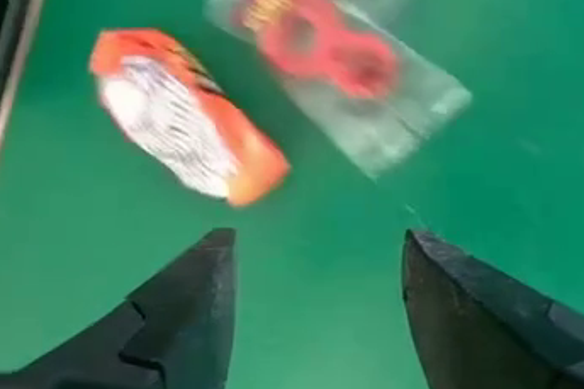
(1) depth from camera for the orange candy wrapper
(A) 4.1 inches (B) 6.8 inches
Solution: B
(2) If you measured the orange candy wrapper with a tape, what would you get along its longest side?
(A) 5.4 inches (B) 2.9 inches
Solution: B
